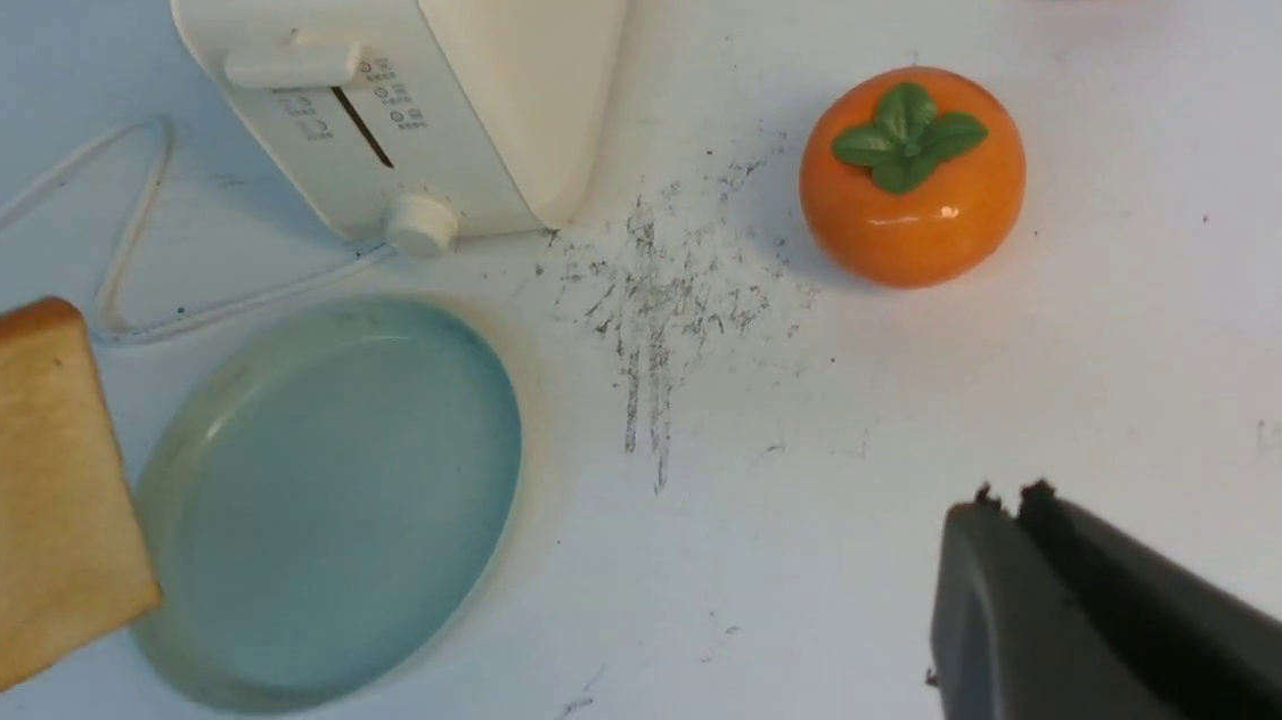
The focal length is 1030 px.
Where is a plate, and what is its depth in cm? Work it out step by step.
Pixel: (325, 490)
Opposite edges: (157, 669), (484, 342)
Size in the image = sqrt((484 - 157)^2 + (669 - 342)^2) = 462 px
Actual size: about 18.9 cm
Depth = focal length * actual size / size in the image = 1030 * 18.9 / 462 = 42.1 cm
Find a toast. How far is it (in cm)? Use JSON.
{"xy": [1, 562], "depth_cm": 29.7}
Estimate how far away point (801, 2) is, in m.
0.523
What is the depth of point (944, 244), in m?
0.372
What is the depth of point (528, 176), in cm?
43.2
